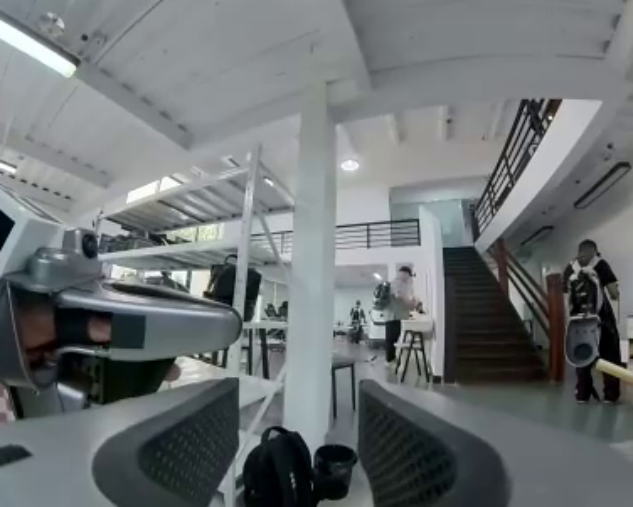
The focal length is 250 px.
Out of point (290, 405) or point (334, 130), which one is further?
point (334, 130)

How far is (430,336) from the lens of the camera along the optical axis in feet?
10.137

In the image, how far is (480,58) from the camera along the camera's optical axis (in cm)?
148.1

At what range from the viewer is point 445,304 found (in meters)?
2.964

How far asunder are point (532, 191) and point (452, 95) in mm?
2398

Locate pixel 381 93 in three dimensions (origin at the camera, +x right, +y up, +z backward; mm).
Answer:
(493, 1196, -1720)

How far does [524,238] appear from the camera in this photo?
4.437m

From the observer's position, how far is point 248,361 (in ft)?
8.225

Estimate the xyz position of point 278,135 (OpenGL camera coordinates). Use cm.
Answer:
(-33.7, 108.0, -220.0)

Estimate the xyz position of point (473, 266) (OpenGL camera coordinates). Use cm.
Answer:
(355.7, -28.4, -529.1)

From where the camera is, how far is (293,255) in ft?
5.262

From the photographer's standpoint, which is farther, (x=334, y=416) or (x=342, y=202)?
(x=342, y=202)

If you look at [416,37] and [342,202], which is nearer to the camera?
[416,37]

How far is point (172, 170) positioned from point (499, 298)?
5487 millimetres

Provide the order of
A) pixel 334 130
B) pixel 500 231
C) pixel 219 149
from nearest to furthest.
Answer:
pixel 334 130 < pixel 219 149 < pixel 500 231

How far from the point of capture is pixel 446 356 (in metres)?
2.816

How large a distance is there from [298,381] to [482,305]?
4.006m

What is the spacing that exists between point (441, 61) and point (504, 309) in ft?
13.031

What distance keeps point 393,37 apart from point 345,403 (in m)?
3.023

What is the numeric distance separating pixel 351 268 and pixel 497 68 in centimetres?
606.5

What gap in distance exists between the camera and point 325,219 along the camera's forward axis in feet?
5.314

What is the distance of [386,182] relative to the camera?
7.462 meters

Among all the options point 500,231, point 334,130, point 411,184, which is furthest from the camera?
point 411,184
